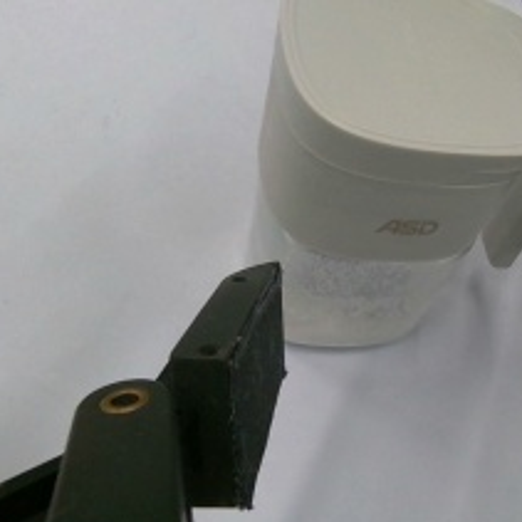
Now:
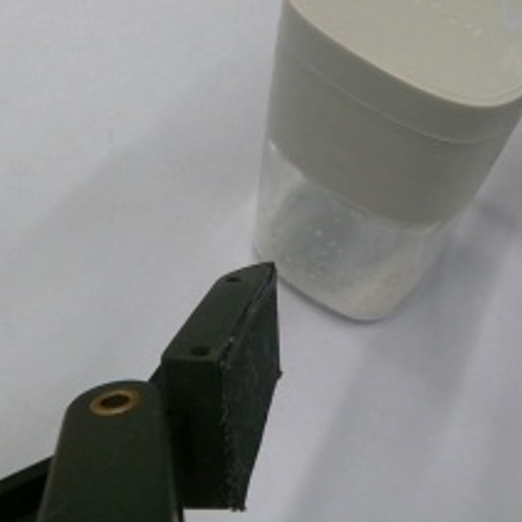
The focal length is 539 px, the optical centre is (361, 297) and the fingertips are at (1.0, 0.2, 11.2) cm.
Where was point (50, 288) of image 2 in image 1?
[51, 276]
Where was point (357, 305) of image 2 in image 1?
[356, 332]
